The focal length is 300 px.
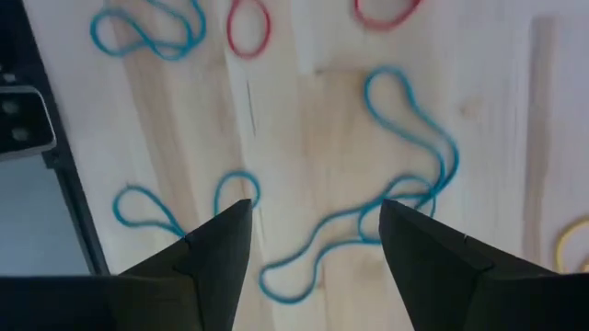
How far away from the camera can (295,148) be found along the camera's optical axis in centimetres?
20.2

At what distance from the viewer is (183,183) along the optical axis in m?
0.223

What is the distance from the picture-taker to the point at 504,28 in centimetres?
16.4

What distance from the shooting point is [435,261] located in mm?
73

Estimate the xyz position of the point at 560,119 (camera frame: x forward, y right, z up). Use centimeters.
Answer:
(17.0, 15.4, 2.6)

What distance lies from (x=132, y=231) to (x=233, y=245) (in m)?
0.202

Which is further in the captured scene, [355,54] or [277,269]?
[277,269]

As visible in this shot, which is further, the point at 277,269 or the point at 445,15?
the point at 277,269

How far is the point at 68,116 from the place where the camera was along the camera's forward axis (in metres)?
0.225

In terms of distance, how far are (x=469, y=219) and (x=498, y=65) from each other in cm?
9.5

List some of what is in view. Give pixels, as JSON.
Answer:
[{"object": "long grey-blue band", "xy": [405, 197]}]

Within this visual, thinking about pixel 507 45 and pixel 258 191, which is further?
pixel 258 191

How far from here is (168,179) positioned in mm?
224

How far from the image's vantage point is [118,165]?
9.00 inches

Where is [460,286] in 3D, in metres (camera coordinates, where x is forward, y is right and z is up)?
(0.065, 0.037, -0.027)

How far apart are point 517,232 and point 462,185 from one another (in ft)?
0.157

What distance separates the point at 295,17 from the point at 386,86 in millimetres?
69

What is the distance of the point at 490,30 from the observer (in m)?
0.165
